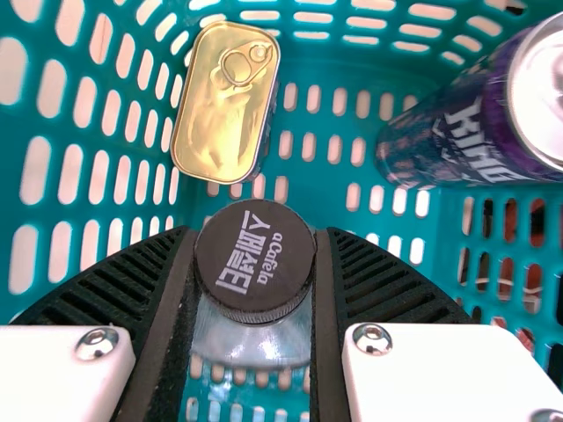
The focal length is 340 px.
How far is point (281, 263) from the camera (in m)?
0.109
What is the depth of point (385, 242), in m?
0.266
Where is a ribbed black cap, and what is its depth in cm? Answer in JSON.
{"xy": [255, 248], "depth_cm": 11.1}
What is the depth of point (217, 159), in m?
0.218
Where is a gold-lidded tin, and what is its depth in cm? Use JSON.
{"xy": [227, 105], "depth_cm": 21.7}
